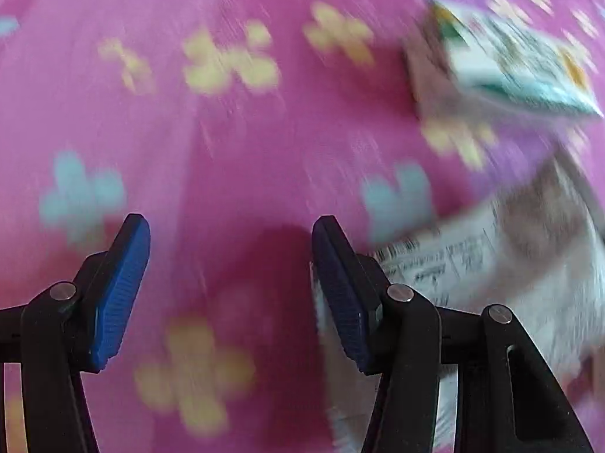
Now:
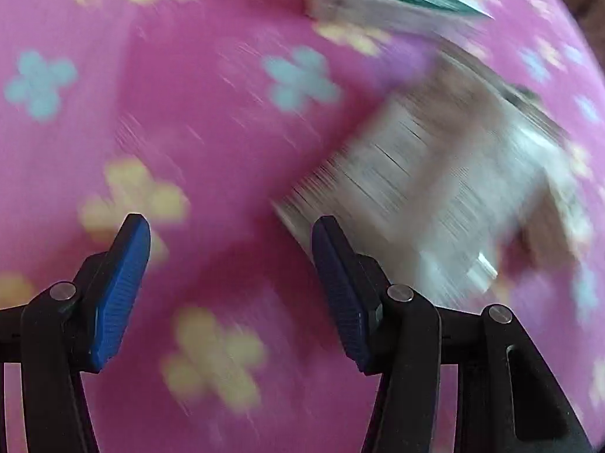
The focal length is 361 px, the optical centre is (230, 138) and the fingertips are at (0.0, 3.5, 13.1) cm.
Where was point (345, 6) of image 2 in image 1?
[459, 107]
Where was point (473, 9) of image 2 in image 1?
[592, 109]
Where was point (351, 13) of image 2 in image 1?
[463, 113]
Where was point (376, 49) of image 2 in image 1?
[483, 157]
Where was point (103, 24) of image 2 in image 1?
[158, 124]
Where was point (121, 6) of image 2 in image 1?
[181, 95]
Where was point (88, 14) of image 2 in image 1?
[140, 105]
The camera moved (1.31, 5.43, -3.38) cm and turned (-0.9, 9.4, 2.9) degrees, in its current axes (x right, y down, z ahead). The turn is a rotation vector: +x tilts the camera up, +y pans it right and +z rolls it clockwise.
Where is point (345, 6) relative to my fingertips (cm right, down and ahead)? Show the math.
In image 1: (459, 107)
Lens distortion: too large to triangulate
Estimated depth ≈ 18.8 cm
Right of the camera ≈ 6.5 cm
Down from the camera ≈ -7.5 cm
Offset = (right, down, depth) − fingertips = (6.5, -7.5, 18.8) − (0.0, 3.5, 13.1) = (6.5, -11.0, 5.7) cm
If I closed now, would that point be between the fingertips? no
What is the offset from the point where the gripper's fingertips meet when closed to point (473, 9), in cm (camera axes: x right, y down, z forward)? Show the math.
In image 1: (592, 109)
Lens distortion: too large to triangulate
Estimated depth ≈ 18.4 cm
Right of the camera ≈ 15.8 cm
Down from the camera ≈ -8.4 cm
Offset = (right, down, depth) − fingertips = (15.8, -8.4, 18.4) − (0.0, 3.5, 13.1) = (15.8, -11.9, 5.3) cm
If I closed now, would that point be between the fingertips? no
